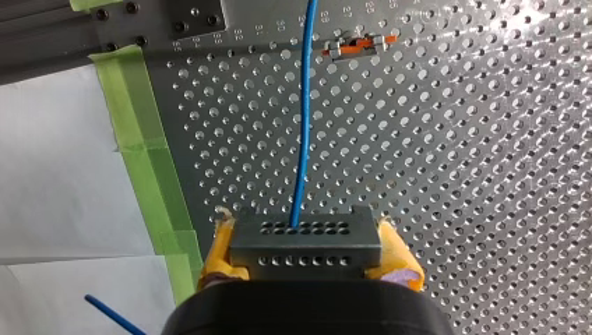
Q: From this vantage point, how far off is the point at (303, 201), in cm? Roughly is fine.
A: 43 centimetres.
Q: What's the spatial distance between the point at (116, 304) and the point at (360, 110), in cm? Roughly is fine.
A: 36 centimetres.
Q: How far does the camera sit from the point at (485, 258), in cm? Roughly is fine.
A: 44 centimetres.
Q: Tell me how far into the scene the point at (17, 31) sits, measured from the camera. (Unit: cm) Roughly is fine.
A: 41 centimetres.
